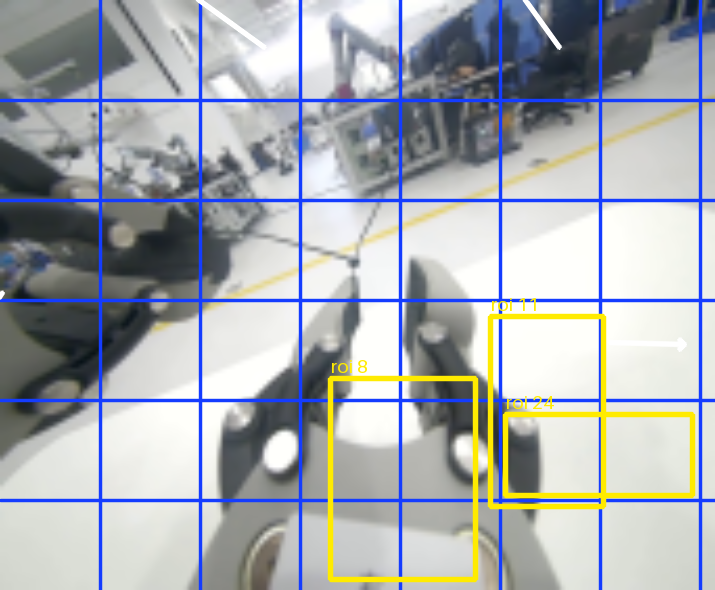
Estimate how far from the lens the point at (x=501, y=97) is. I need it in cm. 281 cm.
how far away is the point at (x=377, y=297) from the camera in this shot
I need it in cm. 151 cm.
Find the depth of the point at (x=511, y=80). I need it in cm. 315 cm.
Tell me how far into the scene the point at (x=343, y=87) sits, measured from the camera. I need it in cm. 278 cm.
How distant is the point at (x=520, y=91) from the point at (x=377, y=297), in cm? 326 cm.
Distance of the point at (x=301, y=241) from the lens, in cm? 275 cm.
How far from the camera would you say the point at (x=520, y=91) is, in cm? 299 cm.
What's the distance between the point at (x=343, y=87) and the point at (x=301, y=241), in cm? 178 cm.
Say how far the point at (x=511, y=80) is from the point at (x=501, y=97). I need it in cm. 65 cm.
